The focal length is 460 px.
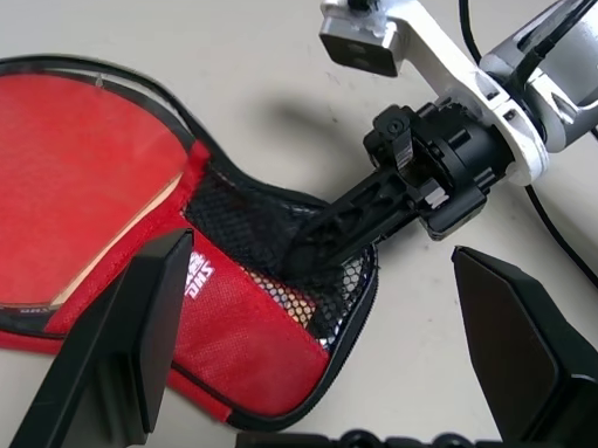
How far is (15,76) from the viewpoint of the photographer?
11.67 inches

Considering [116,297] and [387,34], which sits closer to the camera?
[116,297]

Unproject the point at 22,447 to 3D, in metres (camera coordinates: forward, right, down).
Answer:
(0.060, -0.037, 0.030)

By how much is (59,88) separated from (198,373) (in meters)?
0.210

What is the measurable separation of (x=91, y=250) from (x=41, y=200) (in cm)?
4.5

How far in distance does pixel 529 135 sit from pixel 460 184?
0.124ft

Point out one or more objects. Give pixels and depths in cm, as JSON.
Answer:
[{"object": "ping-pong paddle", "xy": [22, 186], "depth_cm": 25.3}, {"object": "white logo", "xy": [200, 278], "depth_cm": 24.3}]

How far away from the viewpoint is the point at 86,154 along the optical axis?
0.273 meters

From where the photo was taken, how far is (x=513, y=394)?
0.314ft

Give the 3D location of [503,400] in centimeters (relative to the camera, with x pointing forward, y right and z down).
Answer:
(9.9, 4.4, 3.8)

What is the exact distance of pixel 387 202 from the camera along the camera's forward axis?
23.5cm

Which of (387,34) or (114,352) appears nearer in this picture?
(114,352)

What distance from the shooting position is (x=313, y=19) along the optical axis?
43.9 cm

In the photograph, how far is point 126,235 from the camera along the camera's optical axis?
0.247 m

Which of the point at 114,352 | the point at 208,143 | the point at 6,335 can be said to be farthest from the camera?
the point at 208,143

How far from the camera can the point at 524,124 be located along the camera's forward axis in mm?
216

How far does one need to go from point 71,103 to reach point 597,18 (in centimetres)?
29.2

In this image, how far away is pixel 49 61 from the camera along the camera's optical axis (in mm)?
311
